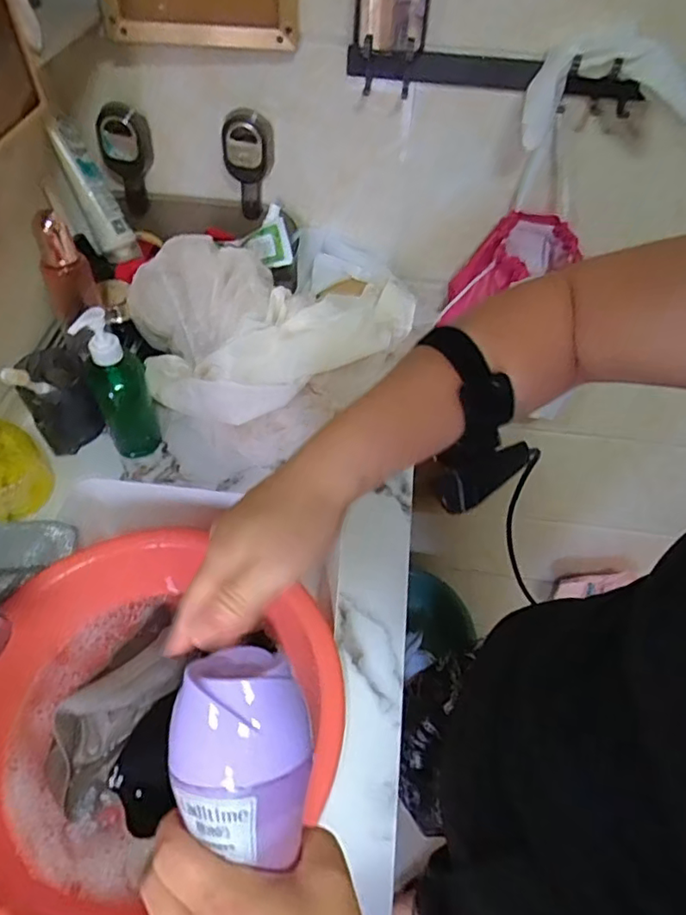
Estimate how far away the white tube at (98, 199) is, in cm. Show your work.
Edges: (52, 117), (125, 262)
Actual span: about 22.2 cm
Span in the image = sqrt((125 - 52)^2 + (262 - 117)^2) = 162 px
Focal length: about 570 px
Depth = focal length * actual span / span in the image = 570 * 22.2 / 162 = 78.1 cm
